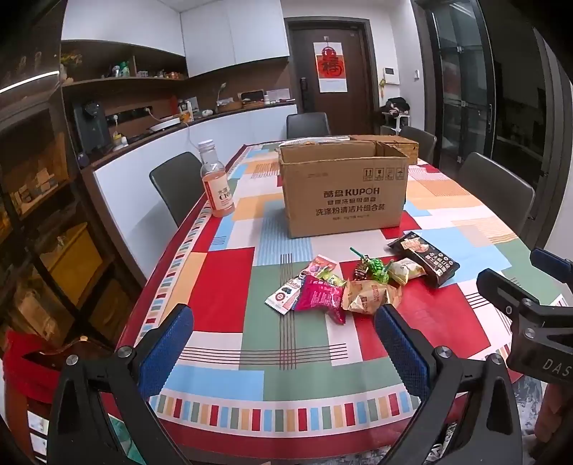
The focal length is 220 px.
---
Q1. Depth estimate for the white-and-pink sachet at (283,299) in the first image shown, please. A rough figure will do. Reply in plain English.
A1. The camera is separated from the white-and-pink sachet at (283,299) in the first image shown by 299 mm.

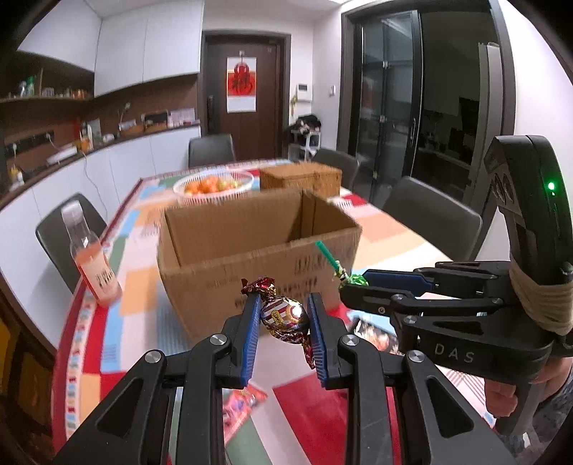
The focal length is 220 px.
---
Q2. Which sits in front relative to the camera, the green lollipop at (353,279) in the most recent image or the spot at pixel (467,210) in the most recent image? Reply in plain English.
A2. Looking at the green lollipop at (353,279) in the most recent image and the spot at pixel (467,210) in the most recent image, what sits nearer the lens is the green lollipop at (353,279) in the most recent image.

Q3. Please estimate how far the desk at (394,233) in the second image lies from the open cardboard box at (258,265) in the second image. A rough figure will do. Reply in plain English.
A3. The desk at (394,233) in the second image and the open cardboard box at (258,265) in the second image sit about 468 mm from each other.

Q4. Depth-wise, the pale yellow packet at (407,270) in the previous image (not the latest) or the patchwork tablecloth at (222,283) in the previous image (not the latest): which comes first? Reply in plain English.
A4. Looking at the pale yellow packet at (407,270) in the previous image (not the latest) and the patchwork tablecloth at (222,283) in the previous image (not the latest), what sits nearer the lens is the pale yellow packet.

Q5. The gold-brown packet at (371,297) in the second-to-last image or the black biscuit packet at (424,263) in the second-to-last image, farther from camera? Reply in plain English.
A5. Of the two, the gold-brown packet at (371,297) in the second-to-last image and the black biscuit packet at (424,263) in the second-to-last image, the farther is the black biscuit packet.

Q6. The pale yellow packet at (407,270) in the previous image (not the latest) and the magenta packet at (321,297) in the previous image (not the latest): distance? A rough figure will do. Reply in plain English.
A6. Going straight from the pale yellow packet at (407,270) in the previous image (not the latest) to the magenta packet at (321,297) in the previous image (not the latest) covers 132 mm.

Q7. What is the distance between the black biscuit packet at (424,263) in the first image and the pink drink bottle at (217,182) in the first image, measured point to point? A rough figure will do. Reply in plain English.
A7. A straight line from the black biscuit packet at (424,263) in the first image to the pink drink bottle at (217,182) in the first image would be 461 mm long.

